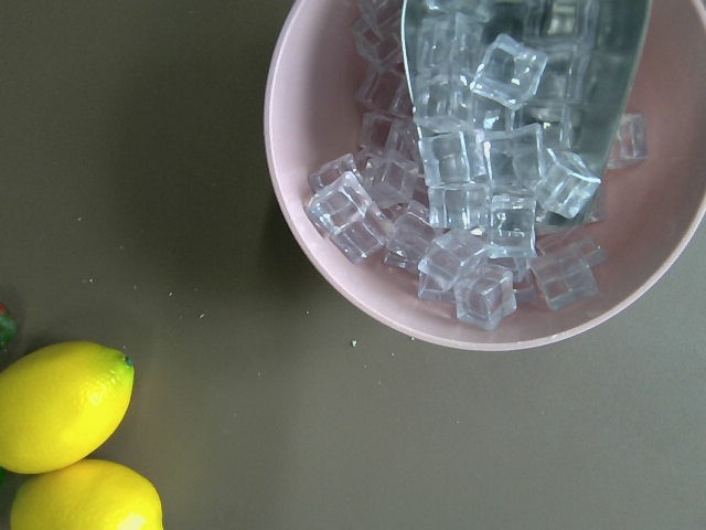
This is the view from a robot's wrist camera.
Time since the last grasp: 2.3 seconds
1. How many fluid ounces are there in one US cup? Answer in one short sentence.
One US cup contains 8 US fluid ounces.
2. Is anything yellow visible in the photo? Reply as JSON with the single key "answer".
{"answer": "yes"}
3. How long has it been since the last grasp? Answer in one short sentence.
It has been 2.3 seconds since the last grasp.
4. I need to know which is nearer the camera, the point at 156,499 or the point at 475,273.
The point at 475,273
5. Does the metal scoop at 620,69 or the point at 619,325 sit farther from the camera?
The point at 619,325
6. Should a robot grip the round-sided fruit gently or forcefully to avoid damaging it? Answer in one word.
Gently
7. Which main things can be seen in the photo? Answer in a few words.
Pink bowl, clear cubes, metal scoop, two lemons
